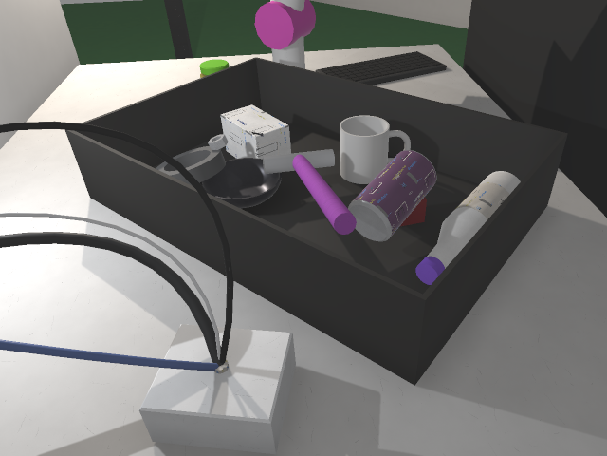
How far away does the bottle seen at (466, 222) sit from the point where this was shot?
Around 61 cm.

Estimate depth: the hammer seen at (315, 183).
Around 63 cm.

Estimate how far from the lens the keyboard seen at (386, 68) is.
Around 121 cm.

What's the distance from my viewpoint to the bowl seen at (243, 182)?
Around 82 cm.

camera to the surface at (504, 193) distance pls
Around 66 cm.

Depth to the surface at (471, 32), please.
Around 137 cm.

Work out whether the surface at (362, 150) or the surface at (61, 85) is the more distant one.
The surface at (61, 85).

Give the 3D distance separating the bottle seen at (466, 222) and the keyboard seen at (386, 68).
Around 71 cm.

